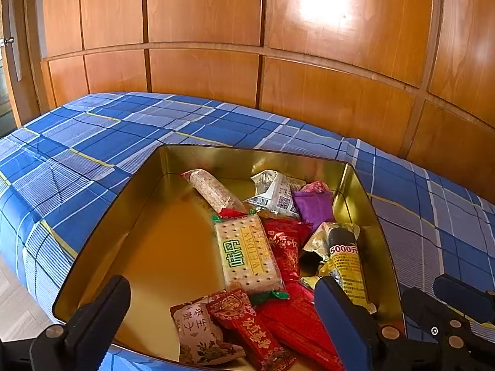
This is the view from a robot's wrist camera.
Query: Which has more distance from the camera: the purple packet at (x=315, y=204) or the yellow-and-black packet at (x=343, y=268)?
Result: the purple packet
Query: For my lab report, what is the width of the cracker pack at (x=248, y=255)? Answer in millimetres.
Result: 49 millimetres
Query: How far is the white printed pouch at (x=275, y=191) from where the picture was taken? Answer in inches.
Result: 11.7 inches
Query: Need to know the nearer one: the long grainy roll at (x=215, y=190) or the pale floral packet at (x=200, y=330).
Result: the pale floral packet
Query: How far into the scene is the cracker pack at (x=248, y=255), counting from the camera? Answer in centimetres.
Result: 23.9 centimetres
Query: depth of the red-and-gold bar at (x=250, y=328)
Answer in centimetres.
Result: 18.2 centimetres
